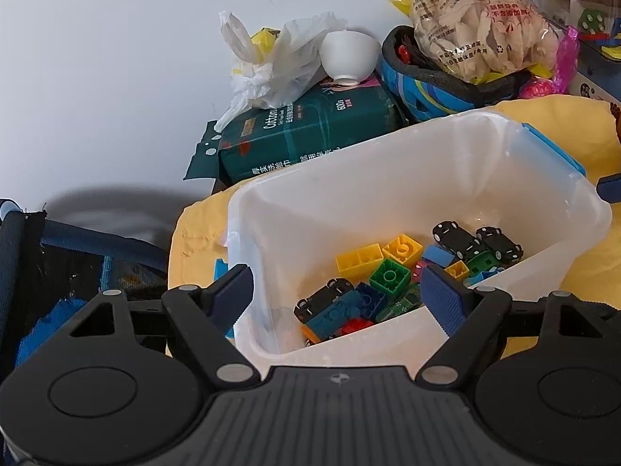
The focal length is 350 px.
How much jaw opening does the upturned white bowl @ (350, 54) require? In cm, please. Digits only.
8.9

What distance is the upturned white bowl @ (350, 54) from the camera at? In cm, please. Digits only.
48.7

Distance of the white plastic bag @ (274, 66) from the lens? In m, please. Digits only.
0.445

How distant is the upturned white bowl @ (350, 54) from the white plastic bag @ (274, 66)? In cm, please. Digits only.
11.8

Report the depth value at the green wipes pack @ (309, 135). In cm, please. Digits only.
47.4

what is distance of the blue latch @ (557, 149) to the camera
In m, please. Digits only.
0.245

